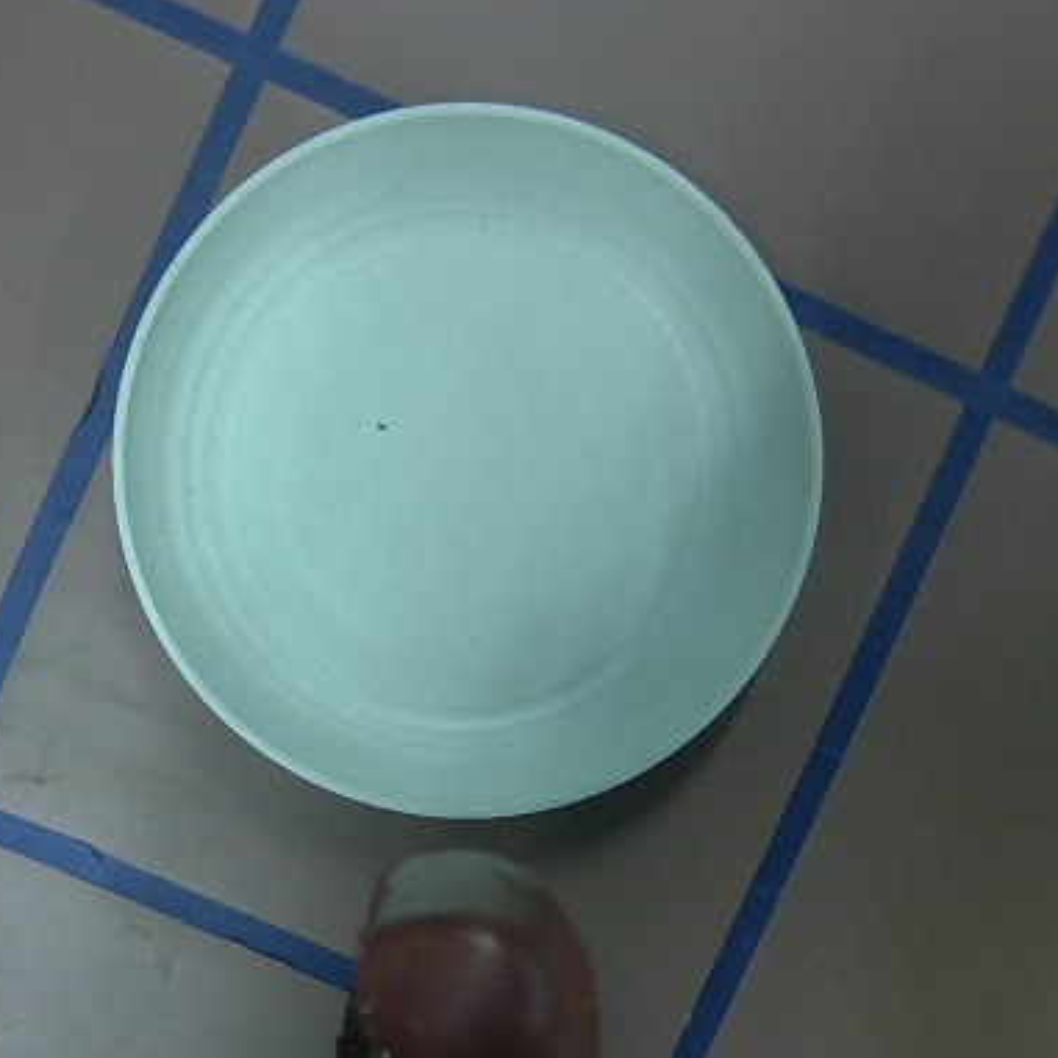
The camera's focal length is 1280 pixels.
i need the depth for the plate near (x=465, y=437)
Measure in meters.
0.380 meters
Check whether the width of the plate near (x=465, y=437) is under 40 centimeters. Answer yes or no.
yes
